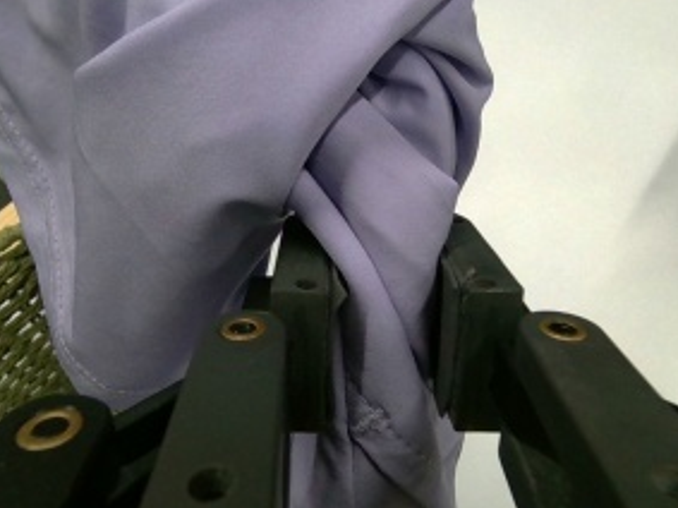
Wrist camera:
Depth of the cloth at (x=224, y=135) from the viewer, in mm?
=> 85 mm
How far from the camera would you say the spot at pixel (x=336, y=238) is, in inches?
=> 3.5 in
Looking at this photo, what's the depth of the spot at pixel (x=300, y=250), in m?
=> 0.092 m
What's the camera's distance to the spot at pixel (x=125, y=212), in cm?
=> 9.1 cm
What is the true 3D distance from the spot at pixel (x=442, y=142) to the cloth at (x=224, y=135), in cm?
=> 3.9 cm
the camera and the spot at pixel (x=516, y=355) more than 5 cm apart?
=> yes
